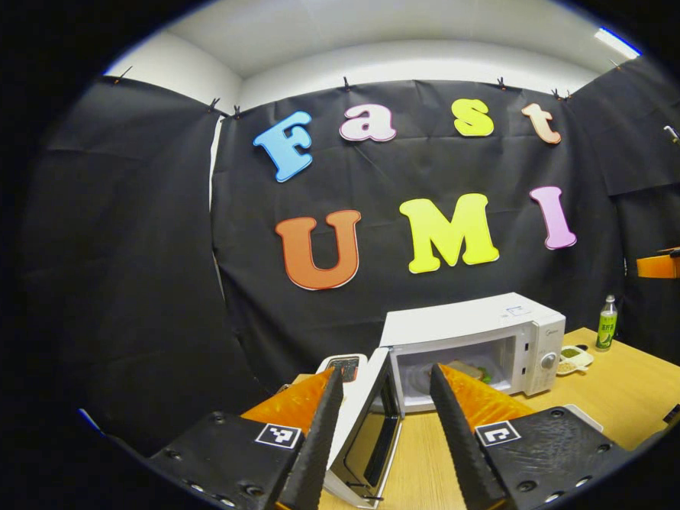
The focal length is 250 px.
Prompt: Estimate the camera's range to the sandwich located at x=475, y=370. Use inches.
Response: 17.6 inches.

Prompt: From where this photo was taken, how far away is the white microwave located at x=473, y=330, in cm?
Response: 38.7 centimetres.

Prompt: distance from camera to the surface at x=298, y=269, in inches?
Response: 32.8 inches.

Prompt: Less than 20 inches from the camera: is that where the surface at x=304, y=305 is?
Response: No.

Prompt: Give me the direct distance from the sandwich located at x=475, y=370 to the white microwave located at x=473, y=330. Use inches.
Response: 6.8 inches.

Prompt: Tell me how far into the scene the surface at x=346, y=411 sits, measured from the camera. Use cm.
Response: 24.6 centimetres.

